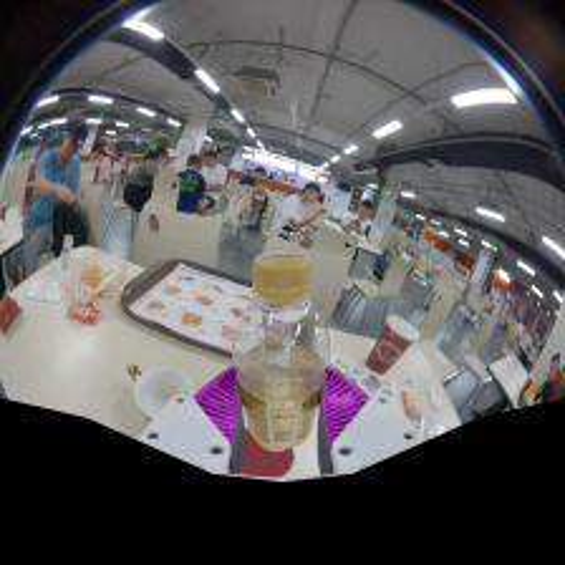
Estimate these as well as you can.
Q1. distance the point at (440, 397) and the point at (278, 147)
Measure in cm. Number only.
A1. 747.0

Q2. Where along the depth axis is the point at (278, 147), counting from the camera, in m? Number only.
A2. 6.220

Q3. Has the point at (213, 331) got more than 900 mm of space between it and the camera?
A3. no

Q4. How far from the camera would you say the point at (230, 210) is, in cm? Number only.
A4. 247.7

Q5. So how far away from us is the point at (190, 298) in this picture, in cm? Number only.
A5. 46.6

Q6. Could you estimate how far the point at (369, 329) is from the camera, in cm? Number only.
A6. 228.4

